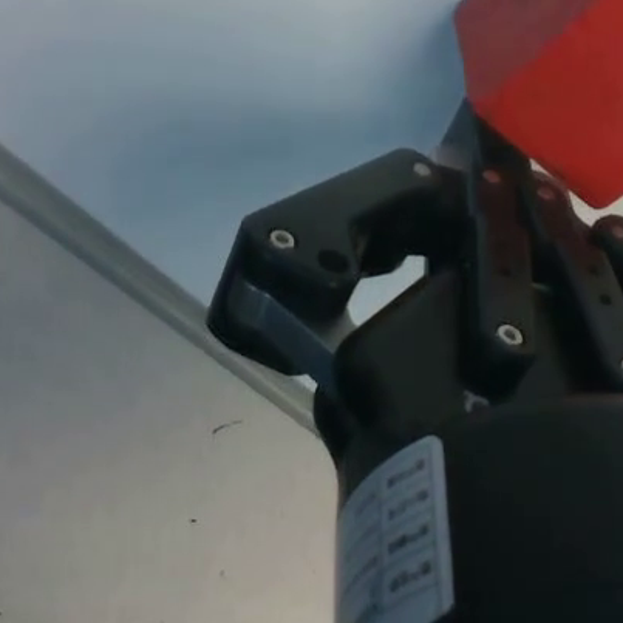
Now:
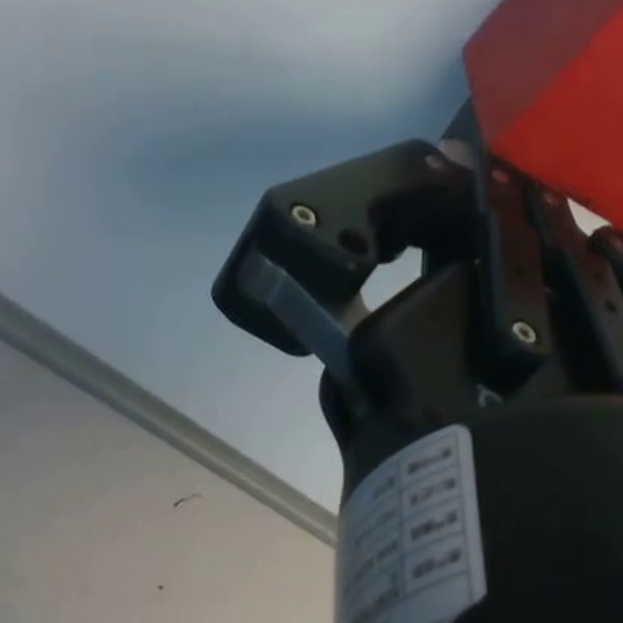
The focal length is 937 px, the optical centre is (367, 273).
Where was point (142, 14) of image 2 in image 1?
out of view
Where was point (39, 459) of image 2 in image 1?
[75, 377]
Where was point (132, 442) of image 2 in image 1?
[171, 360]
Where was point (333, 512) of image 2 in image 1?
hidden
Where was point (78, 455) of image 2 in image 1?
[115, 373]
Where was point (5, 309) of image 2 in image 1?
[48, 204]
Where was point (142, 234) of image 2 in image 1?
[195, 121]
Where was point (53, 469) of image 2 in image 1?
[89, 388]
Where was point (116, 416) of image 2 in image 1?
[157, 331]
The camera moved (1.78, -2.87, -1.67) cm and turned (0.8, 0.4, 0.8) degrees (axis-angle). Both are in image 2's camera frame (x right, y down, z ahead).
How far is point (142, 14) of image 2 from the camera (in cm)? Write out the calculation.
Match in image 1: out of view, so can't triangulate
Estimated depth ≈ 25.0 cm
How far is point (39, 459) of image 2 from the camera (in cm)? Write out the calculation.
Match in image 1: (75, 377)
Lens distortion: small
Corrected for the turn = (75, 377) rotated by (-0.8, -0.4, -0.8) degrees = (69, 395)
Parallax in y = 395 − 459 = -64 px
Pixels from centre = 395 − 273 = 122 px
Depth = (focal length × move down − pixels from centre × move ahead) / parallax = (937 × (-2.87) − 122 × (-1.67)) / (-64) = (-2689.19 − (-203.74)) / (-64) = -2485.45 / (-64) = 38.8 cm
